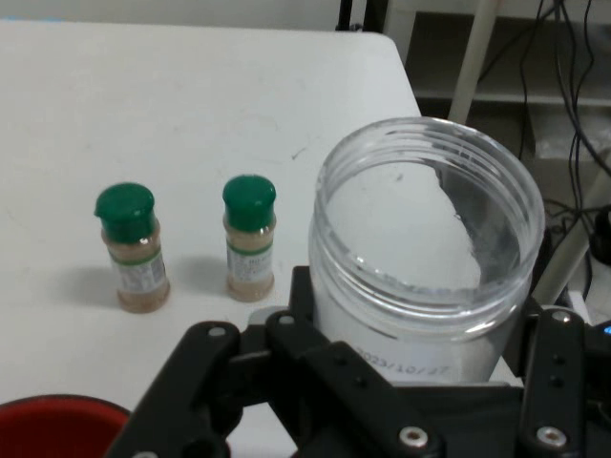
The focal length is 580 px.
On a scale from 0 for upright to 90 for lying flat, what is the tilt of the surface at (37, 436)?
18 deg
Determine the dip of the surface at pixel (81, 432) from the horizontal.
70 deg
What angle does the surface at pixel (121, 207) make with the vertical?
85 deg
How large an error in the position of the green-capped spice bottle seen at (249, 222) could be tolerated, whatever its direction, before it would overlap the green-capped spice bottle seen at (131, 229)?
4.3 centimetres
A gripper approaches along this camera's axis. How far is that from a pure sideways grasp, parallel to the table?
46 deg
